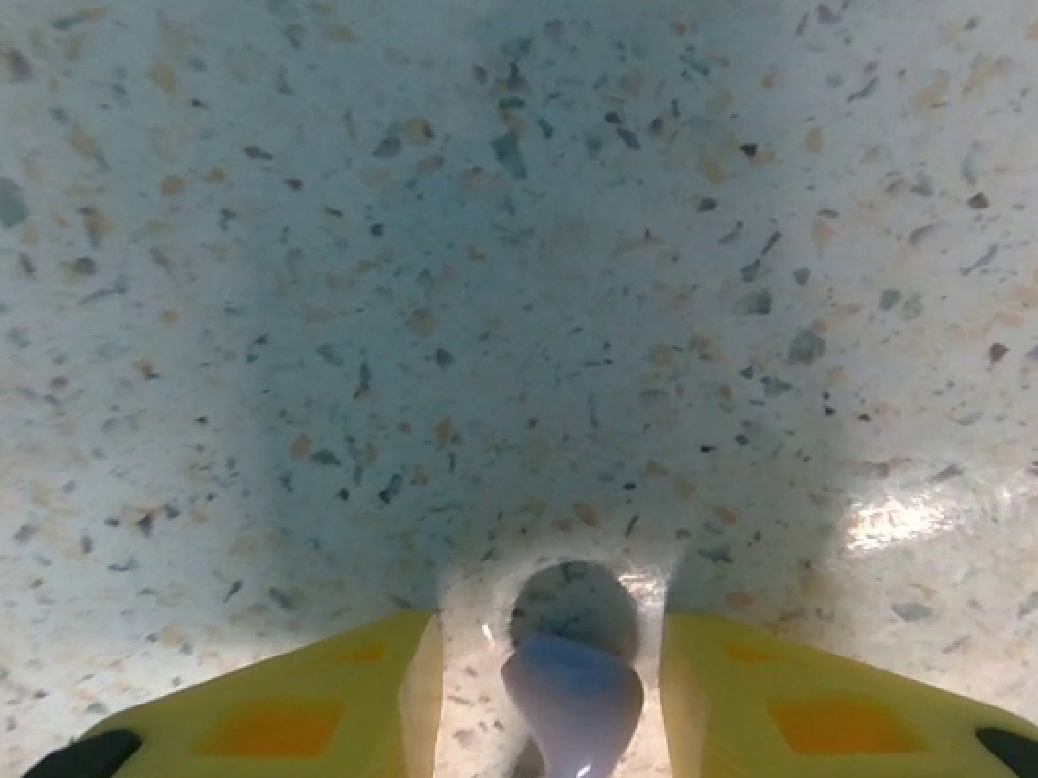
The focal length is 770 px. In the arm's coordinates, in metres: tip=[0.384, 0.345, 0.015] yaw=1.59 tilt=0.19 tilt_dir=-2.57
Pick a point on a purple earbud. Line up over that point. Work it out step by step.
Purple earbud: pixel (572, 702)
Spot straight below the gripper: (550, 651)
Error right in the image ≈ 0.003 m
Error up in the image ≈ 0.000 m
Image right, in the arm's axes = (cos(yaw), sin(yaw)) = (cos(1.59), sin(1.59)) = (-0.019, 1.000)
Image up, in the arm's axes = (-sin(yaw), cos(yaw)) = (-1.000, -0.019)
Move = error right × image right + error up × image up = 0.003 × (-0.019, 1.000) + 0.000 × (-1.000, -0.019) = (0.000, 0.003) m
New position = tip + move = (0.384, 0.345) + (0.000, 0.003) = (0.384, 0.348) m
Distance to move = √(0.000² + 0.003²) = 0.003 m
Lined up before moving (within 0.02 m)? 0.003 < 0.02, so yes
